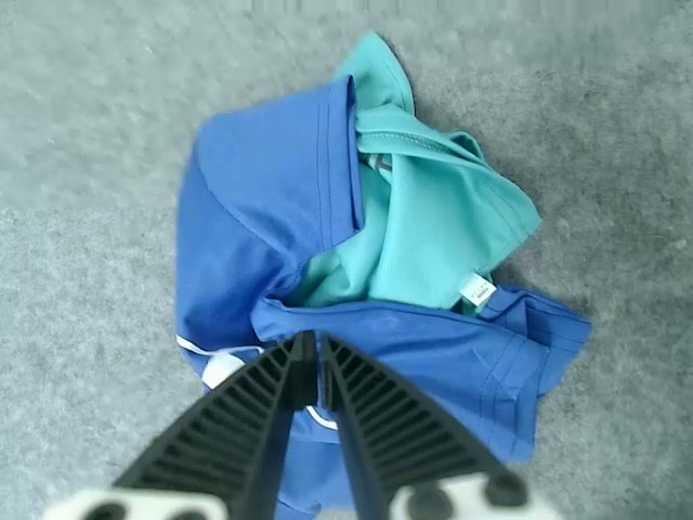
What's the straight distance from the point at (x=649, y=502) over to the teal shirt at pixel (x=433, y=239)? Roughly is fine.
178 mm
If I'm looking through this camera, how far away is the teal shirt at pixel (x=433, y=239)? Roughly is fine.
254 mm
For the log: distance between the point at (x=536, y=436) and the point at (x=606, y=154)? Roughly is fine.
161 mm
